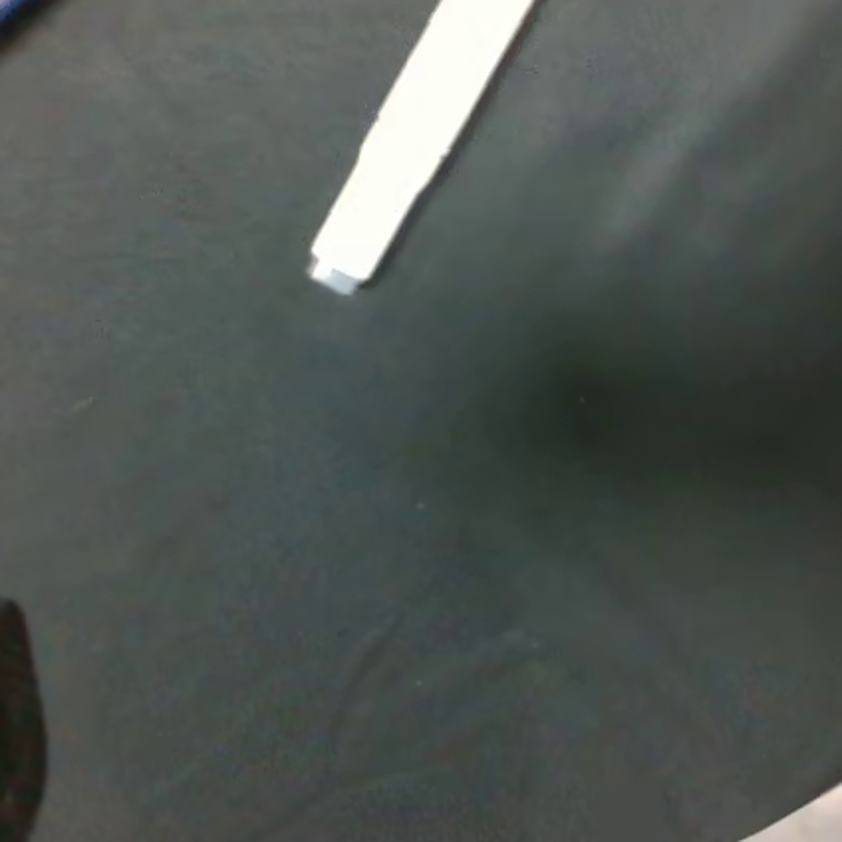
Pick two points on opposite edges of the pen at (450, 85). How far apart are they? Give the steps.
Physical size ≈ 1.8 cm
Endpoints: (407, 61), (480, 102)
Size in the image = √((480 − 407)² + (102 − 61)²) = 84 px
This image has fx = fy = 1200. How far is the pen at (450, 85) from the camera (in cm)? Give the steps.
Distance from the camera = focal length × physical size ÷ size in the image = 1200 × 1.8 ÷ 84 = 25.7 cm
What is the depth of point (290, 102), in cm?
25.8
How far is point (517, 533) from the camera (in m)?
0.28
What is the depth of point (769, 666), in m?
0.30
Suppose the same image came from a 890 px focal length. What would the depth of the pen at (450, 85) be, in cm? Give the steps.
Distance from the camera = focal length × physical size ÷ size in the image = 890 × 1.8 ÷ 84 = 19.1 cm
